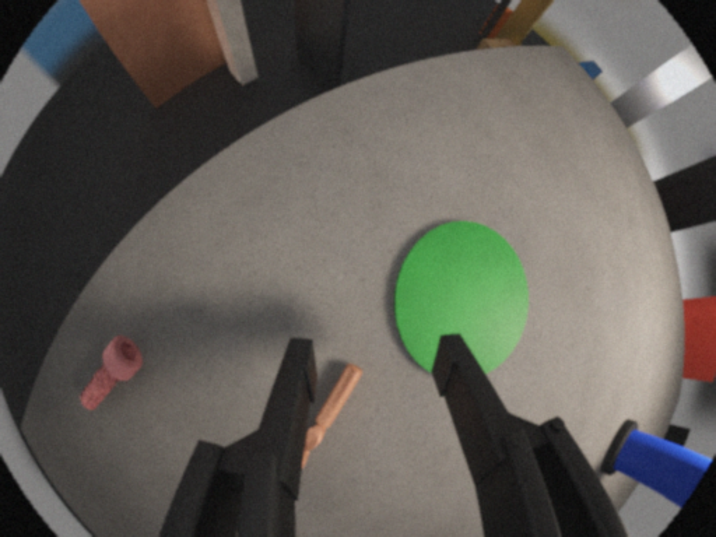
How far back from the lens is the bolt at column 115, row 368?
The depth is 8.8 cm.
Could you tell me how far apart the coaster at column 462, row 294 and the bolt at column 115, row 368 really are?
About 21.2 cm apart.
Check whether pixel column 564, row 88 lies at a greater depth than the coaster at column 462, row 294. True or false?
true
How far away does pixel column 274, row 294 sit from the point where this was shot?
The camera is 12.9 cm from pixel column 274, row 294.
